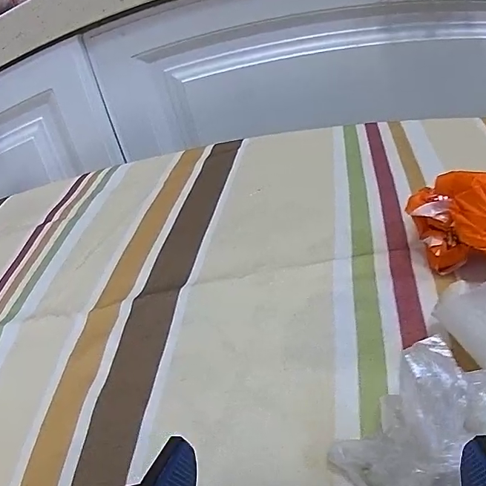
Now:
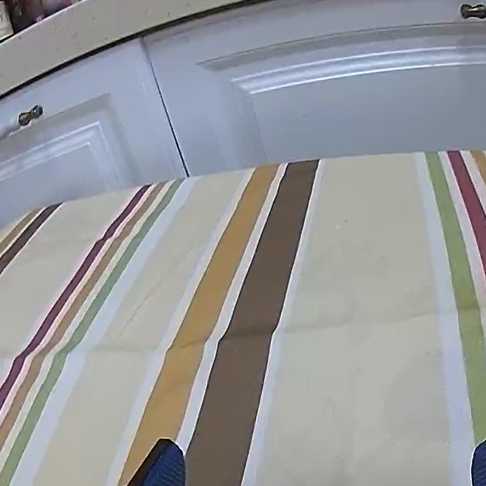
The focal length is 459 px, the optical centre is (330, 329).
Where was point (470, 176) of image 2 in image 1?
[383, 142]
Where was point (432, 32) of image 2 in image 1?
[356, 13]
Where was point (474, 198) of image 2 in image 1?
[383, 161]
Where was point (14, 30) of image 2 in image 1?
out of view
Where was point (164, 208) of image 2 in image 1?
[99, 192]
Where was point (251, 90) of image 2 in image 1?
[183, 79]
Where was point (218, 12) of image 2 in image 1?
[151, 6]
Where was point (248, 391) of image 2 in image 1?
[156, 339]
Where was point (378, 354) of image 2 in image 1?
[274, 299]
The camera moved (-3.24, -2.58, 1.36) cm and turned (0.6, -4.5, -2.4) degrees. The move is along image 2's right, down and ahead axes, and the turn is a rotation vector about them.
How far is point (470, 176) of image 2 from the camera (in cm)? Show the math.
In image 1: (383, 142)
Lens distortion: too large to triangulate
Depth by eye ≈ 33.8 cm
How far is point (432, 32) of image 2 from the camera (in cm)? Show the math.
In image 1: (356, 13)
Lens distortion: too large to triangulate
Depth by eye ≈ 39.9 cm
